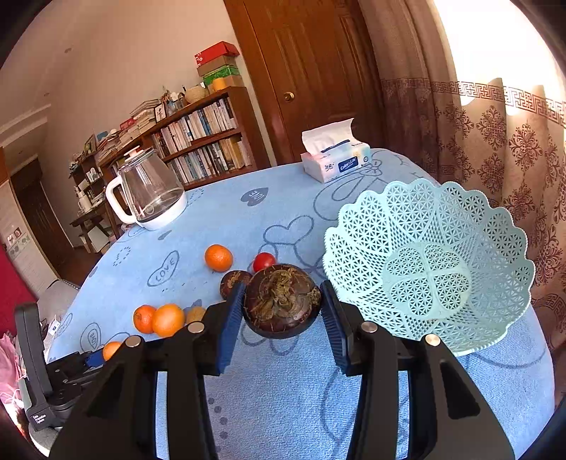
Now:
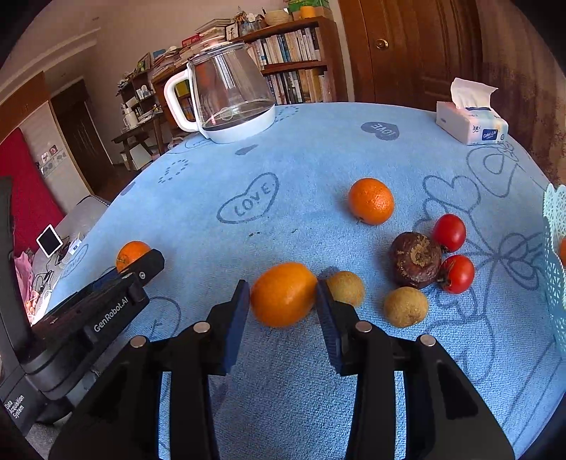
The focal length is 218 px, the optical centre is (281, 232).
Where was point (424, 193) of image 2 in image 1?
[263, 240]
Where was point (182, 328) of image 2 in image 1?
hidden
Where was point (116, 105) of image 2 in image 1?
[70, 188]
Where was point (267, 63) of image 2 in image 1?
[193, 138]
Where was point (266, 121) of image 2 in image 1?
[180, 207]
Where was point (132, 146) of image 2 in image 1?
[89, 229]
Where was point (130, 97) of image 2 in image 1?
[81, 180]
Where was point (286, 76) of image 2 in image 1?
[211, 149]
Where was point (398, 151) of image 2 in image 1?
[258, 212]
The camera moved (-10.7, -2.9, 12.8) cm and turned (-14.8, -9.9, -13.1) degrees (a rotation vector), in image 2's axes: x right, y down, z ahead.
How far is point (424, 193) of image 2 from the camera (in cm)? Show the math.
In image 1: (263, 240)
Lens distortion: too large to triangulate
Estimated depth ~ 18.0 cm
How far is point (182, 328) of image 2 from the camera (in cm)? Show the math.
In image 1: hidden, so can't triangulate
Estimated depth ~ 14.4 cm
